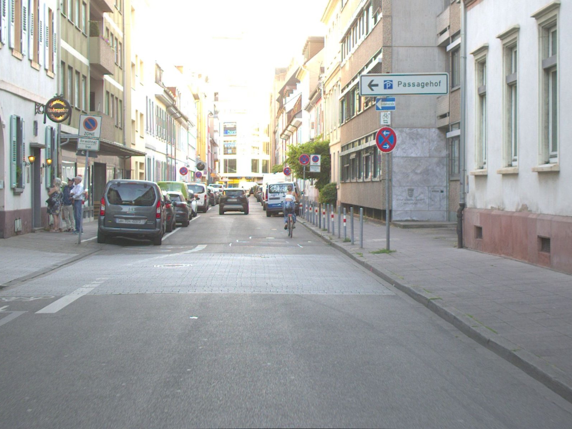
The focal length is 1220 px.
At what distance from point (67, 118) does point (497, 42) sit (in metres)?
15.7

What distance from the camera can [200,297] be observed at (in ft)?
55.8

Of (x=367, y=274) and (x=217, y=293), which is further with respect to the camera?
(x=367, y=274)

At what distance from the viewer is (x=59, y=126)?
128ft

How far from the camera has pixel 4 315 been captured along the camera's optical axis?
1509 centimetres

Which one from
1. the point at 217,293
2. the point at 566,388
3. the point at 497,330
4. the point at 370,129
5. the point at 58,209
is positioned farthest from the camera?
the point at 370,129

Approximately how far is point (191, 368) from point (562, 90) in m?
12.6

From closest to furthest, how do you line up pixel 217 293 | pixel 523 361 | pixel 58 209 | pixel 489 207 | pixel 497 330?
1. pixel 523 361
2. pixel 497 330
3. pixel 217 293
4. pixel 489 207
5. pixel 58 209

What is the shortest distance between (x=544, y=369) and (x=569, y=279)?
8265mm

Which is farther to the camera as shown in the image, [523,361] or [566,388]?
[523,361]

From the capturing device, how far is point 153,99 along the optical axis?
72224mm

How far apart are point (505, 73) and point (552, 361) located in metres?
15.3

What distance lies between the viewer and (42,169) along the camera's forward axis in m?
36.4

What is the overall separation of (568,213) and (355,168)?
43417 mm

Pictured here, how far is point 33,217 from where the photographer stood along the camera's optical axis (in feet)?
114

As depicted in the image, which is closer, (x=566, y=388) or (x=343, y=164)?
(x=566, y=388)

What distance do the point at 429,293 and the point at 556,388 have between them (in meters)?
7.39

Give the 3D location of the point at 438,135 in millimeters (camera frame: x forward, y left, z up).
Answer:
(46017, -5716, 2942)

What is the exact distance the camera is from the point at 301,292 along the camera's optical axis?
60.3 ft

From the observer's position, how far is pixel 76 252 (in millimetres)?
28918

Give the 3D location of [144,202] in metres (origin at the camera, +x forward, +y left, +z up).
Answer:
(33.67, 3.90, 0.34)

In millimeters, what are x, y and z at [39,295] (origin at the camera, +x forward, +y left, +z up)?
(18046, 3635, -1179)

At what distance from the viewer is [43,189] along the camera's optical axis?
3639 centimetres
